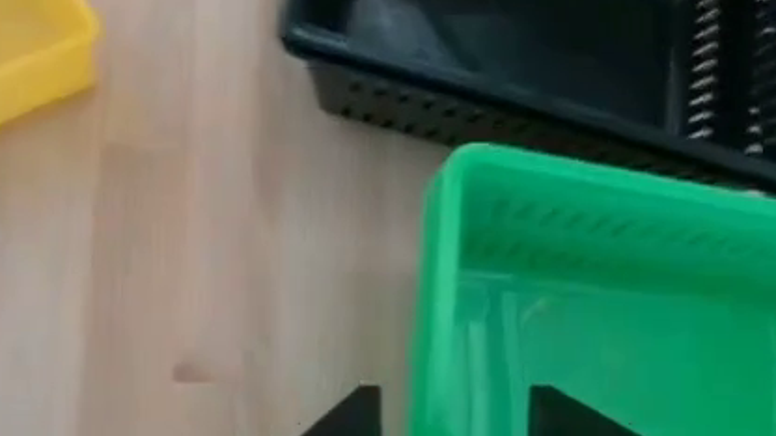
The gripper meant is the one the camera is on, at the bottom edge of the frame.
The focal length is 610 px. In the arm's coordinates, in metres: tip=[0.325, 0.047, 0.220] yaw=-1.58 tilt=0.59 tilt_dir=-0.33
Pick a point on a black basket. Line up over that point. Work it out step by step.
Black basket: at (653, 73)
Spot straight below the gripper: (324, 425)
Offset right in the picture ≈ 0.219 m
Offset up in the picture ≈ 0.237 m
Picture right, in the arm's axes = (cos(yaw), sin(yaw)) = (cos(-1.58), sin(-1.58)) = (-0.009, -1.000)
Picture up, in the arm's axes = (-sin(yaw), cos(yaw)) = (1.000, -0.009)
Move = offset right × picture right + offset up × picture up = 0.219 × (-0.009, -1.000) + 0.237 × (1.000, -0.009) = (0.235, -0.221) m
Goal = tip + move = (0.325, 0.047) + (0.235, -0.221) = (0.560, -0.174) m
Length of the move = √(0.235² + (-0.221)²) = 0.323 m
Lined up to begin with (within 0.02 m)? 0.323 ≥ 0.02, so no
